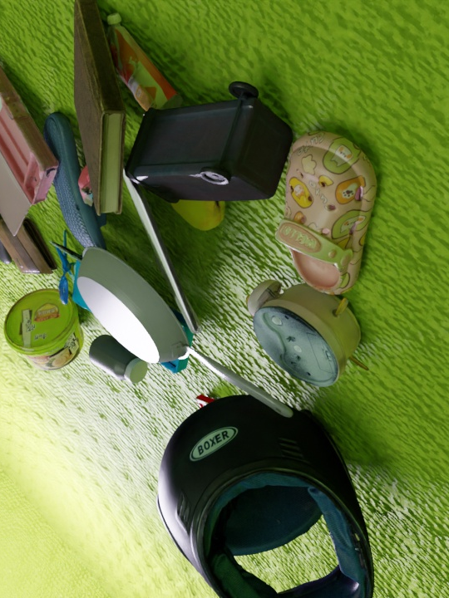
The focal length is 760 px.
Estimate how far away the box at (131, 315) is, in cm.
117.2
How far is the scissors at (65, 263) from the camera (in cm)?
127.8
